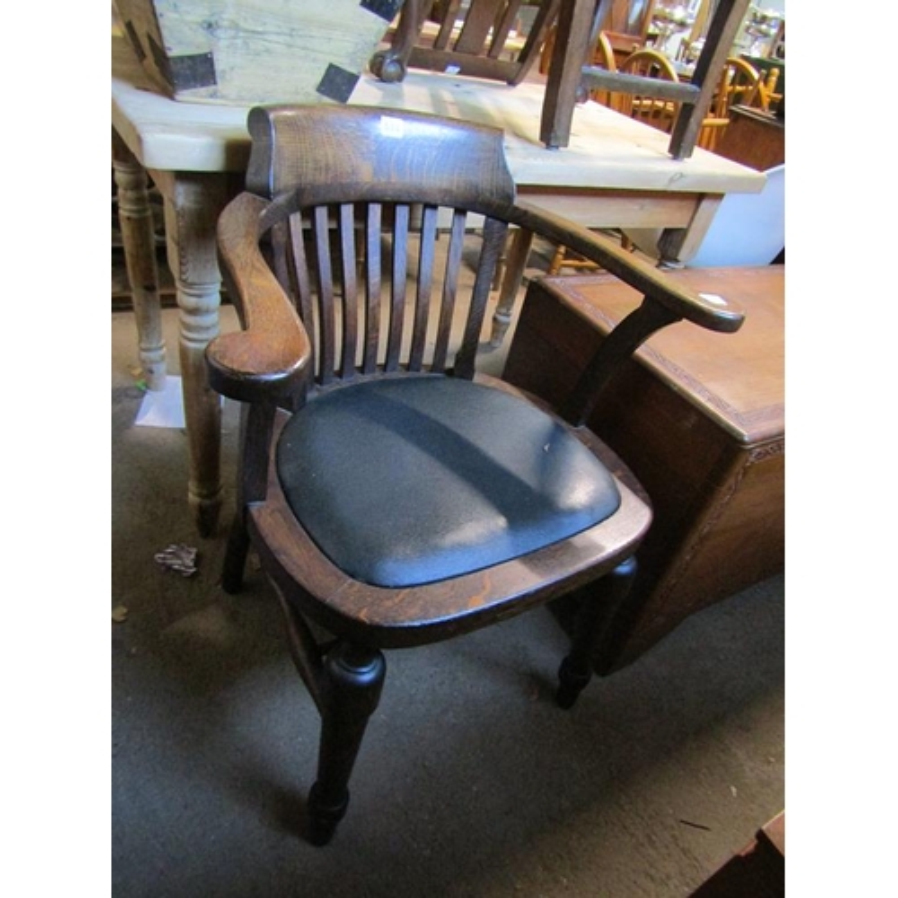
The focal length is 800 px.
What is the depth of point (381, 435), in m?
1.066
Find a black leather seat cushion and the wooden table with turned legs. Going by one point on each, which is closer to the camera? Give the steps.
Black leather seat cushion: at (435, 478), depth ≈ 101.7 cm
Wooden table with turned legs: at (543, 176), depth ≈ 127.5 cm
Depths: 101.7 < 127.5
Closer to the camera: black leather seat cushion
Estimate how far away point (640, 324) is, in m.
1.110
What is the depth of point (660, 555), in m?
1.278
